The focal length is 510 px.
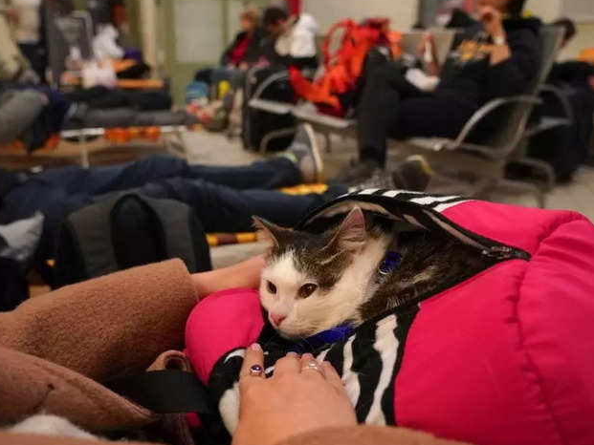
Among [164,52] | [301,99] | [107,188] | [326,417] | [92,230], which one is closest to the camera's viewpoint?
[326,417]

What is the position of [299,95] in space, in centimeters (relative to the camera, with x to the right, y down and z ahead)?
(2, -90, 358)

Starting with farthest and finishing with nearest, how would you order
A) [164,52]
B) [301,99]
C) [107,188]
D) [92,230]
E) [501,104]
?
[164,52], [301,99], [501,104], [107,188], [92,230]

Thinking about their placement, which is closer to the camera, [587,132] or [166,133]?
[587,132]

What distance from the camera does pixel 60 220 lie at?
156 cm

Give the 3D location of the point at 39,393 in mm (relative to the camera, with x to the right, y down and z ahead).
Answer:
(-272, 181, 534)

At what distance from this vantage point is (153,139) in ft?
13.0

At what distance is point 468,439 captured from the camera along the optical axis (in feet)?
1.63

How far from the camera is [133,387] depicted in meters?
0.70

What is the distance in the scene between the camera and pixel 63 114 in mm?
3244

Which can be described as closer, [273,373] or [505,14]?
[273,373]

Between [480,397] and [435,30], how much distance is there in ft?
10.9

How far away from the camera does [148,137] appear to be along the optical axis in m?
3.90

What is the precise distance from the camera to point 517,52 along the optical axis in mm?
2515

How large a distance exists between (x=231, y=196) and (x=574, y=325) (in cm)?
136

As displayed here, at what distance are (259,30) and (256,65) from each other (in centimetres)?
77

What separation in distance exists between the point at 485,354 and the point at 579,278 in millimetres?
148

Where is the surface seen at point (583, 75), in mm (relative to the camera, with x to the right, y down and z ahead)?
(1805, -924, 3216)

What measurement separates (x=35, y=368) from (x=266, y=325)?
37cm

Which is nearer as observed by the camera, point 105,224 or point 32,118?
point 105,224

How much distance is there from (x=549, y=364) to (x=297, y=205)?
134 centimetres

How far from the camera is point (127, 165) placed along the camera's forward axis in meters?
2.03

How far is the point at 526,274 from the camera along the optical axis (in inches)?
21.9
